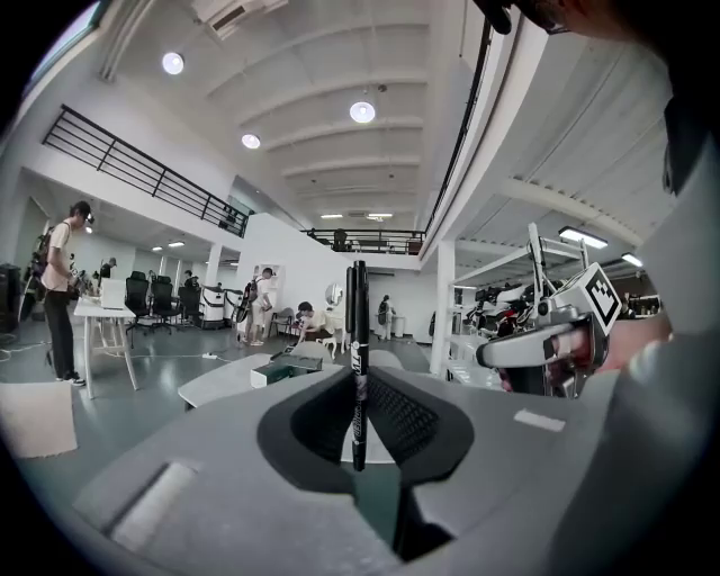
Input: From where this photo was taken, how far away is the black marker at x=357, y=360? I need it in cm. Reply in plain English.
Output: Relative to the camera, the black marker at x=357, y=360 sits at a depth of 10.3cm.
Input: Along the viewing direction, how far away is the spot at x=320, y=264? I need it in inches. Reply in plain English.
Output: Looking through the camera, the spot at x=320, y=264 is about 171.8in away.
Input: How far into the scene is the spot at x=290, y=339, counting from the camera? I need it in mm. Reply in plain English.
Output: From where the picture was taken, the spot at x=290, y=339 is about 3929mm away.
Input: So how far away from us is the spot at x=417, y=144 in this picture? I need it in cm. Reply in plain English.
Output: The estimated depth of the spot at x=417, y=144 from the camera is 457.6cm.
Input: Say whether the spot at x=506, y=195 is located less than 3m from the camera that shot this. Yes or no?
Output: Yes
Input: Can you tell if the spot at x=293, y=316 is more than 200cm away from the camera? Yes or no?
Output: Yes
